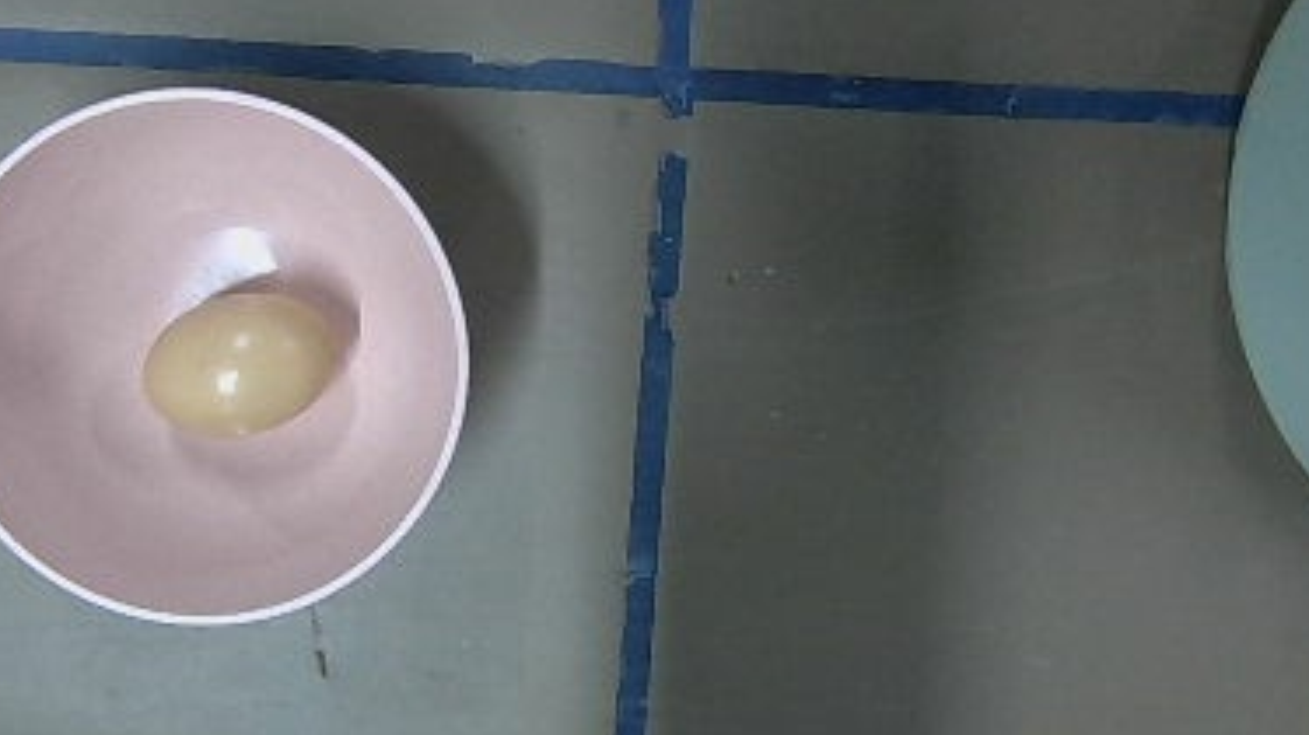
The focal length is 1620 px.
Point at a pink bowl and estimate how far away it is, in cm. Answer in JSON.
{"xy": [148, 204], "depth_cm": 48.2}
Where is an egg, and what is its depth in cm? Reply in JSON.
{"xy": [243, 362], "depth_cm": 46.4}
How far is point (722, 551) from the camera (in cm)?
51.7
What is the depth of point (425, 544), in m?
0.518
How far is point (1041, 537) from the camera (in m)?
0.515
